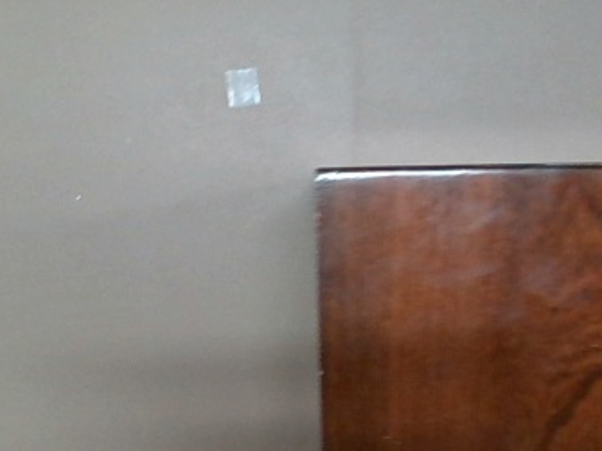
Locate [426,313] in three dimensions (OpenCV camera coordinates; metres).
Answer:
(0.069, 0.049, 0.380)

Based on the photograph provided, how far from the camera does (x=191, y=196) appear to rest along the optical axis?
58.7 centimetres

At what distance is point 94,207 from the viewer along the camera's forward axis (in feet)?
1.929

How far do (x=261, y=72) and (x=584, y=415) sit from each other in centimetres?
36.1

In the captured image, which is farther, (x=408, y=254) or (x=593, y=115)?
(x=593, y=115)

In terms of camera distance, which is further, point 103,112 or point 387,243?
point 103,112

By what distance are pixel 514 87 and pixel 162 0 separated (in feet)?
0.972

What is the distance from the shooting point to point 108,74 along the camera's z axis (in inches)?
22.98

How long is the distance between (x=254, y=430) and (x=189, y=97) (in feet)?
0.940

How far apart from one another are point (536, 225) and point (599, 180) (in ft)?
0.136

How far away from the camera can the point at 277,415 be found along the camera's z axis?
0.591 m

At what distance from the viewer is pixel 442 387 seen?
0.382 meters

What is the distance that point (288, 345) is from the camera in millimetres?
590

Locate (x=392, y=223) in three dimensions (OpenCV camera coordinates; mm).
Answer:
(50, 0, 379)

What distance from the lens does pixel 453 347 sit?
1.250 ft

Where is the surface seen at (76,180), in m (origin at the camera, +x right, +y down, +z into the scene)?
(-0.188, -0.037, 0.587)

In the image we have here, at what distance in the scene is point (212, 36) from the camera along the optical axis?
0.582 metres

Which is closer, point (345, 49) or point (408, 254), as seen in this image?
point (408, 254)

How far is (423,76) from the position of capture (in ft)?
1.906

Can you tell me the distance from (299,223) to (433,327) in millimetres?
226
